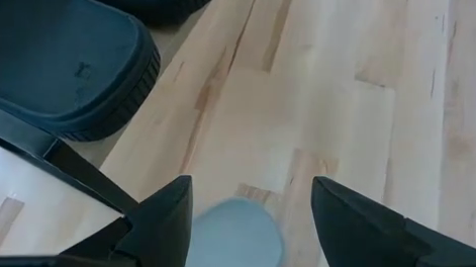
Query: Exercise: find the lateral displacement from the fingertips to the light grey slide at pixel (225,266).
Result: 8 millimetres to the left.
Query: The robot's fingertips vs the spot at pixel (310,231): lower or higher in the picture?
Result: Higher.
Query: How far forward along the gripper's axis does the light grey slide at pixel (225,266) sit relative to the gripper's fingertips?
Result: 111 millimetres.
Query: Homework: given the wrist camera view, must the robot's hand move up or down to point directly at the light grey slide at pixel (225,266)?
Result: Down.
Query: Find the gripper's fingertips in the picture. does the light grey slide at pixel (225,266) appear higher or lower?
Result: Lower.
